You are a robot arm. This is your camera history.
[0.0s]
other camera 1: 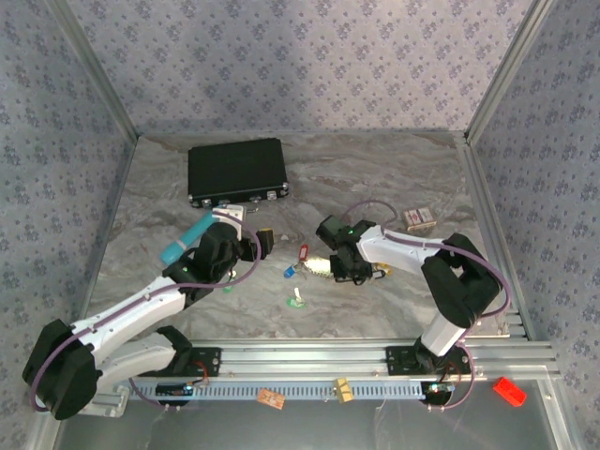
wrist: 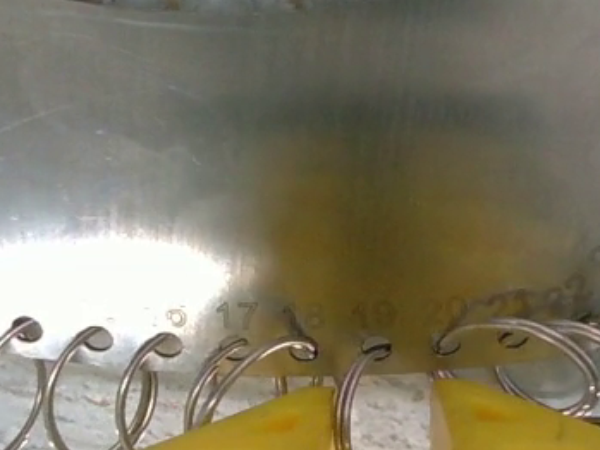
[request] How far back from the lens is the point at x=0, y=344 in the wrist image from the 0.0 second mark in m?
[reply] 0.105
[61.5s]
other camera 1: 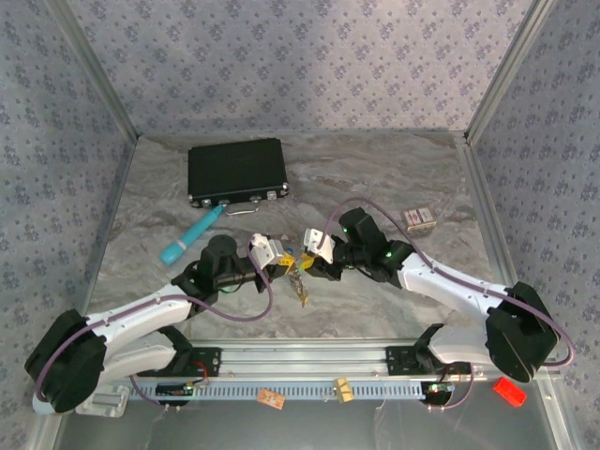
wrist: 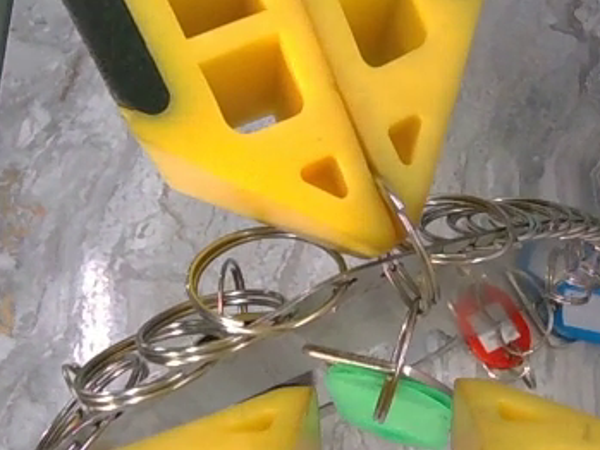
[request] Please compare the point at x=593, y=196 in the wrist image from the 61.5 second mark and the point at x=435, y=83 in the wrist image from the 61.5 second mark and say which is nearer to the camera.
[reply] point at x=435, y=83 in the wrist image from the 61.5 second mark
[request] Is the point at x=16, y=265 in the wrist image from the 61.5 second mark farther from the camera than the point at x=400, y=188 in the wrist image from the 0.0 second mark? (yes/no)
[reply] yes
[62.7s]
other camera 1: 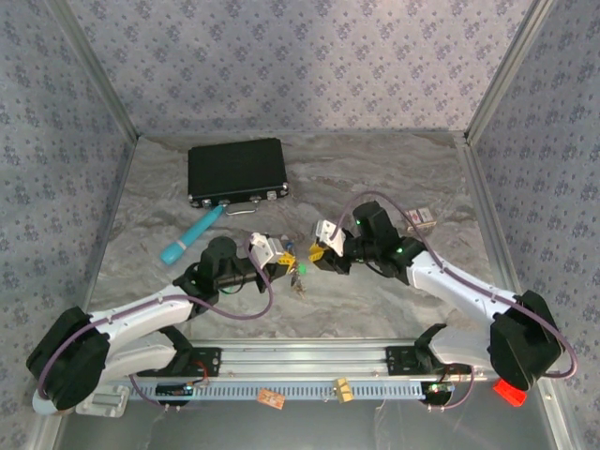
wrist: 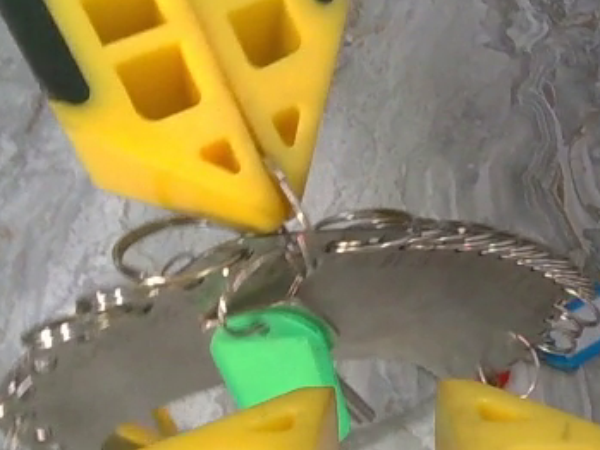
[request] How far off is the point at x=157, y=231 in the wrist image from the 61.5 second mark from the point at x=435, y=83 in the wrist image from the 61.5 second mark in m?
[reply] 0.200
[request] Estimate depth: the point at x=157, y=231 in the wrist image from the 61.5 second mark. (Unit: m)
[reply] 0.272
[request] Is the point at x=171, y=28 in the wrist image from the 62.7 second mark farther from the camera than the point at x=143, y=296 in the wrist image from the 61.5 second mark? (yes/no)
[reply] no
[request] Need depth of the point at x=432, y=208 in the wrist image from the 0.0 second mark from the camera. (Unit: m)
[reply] 0.090
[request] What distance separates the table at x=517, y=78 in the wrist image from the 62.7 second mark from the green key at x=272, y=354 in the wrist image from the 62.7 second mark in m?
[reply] 0.236
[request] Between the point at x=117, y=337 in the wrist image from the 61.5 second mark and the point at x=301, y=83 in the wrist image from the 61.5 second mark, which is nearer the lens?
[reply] point at x=301, y=83 in the wrist image from the 61.5 second mark
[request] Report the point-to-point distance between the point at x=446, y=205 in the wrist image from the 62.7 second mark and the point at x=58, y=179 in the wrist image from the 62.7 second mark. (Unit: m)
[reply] 0.172
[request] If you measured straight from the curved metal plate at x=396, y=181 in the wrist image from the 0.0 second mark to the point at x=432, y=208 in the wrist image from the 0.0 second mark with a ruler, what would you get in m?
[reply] 0.006
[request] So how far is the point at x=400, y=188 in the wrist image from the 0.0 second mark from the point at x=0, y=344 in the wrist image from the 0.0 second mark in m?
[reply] 0.063
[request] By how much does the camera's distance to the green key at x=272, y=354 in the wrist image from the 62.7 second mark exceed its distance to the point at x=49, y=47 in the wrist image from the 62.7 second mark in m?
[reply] 0.028
